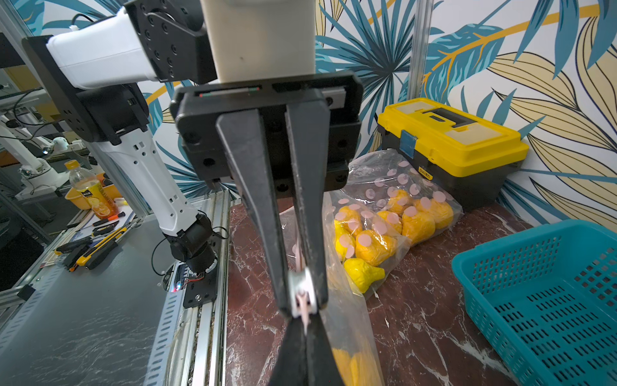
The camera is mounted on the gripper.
Assess if point column 122, row 148 is at a larger distance from the camera than point column 460, row 182. Yes or no?
Answer: No
i need the depth for point column 247, row 373
Tell me briefly.
Answer: Approximately 14.6 inches.
Not the pixel distance, the real one: how far is point column 225, row 328 from point column 460, row 182? Tell me briefly.
Answer: Straight line: 22.6 inches.
ok so point column 225, row 328 and point column 64, row 297, which one is further away from the camera in this shot
Answer in a sentence.
Answer: Point column 64, row 297 is more distant.
